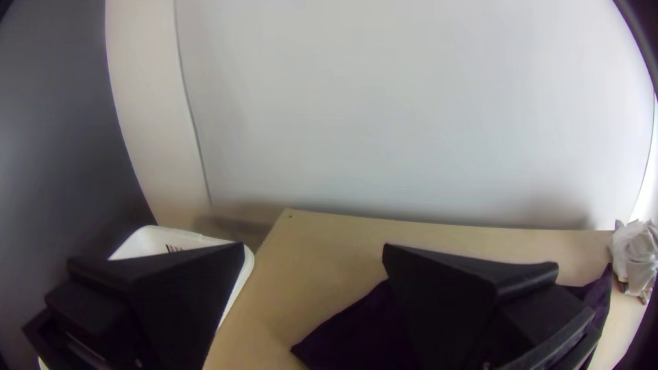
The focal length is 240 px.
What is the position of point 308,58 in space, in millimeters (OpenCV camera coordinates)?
(-10, -293, 472)

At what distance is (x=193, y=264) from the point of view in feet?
0.214

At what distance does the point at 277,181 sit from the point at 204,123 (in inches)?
11.81

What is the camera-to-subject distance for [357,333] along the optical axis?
0.898 ft

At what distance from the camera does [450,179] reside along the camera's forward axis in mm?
510

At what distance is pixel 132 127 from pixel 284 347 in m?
1.085

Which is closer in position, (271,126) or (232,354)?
(232,354)

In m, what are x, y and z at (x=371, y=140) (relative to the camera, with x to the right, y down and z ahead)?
(0.137, -0.114, 0.527)

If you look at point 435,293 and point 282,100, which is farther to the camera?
point 282,100

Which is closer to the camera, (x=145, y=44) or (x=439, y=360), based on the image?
(x=439, y=360)

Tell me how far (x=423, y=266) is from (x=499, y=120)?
0.539 metres

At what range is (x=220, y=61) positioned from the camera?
1.765 ft

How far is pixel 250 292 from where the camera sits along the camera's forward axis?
0.351 meters

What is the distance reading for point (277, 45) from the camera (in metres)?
0.473

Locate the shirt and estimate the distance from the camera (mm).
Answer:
[356, 329], 280 mm

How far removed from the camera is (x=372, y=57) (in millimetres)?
430

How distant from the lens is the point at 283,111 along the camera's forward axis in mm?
559

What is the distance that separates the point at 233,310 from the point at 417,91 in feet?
1.770
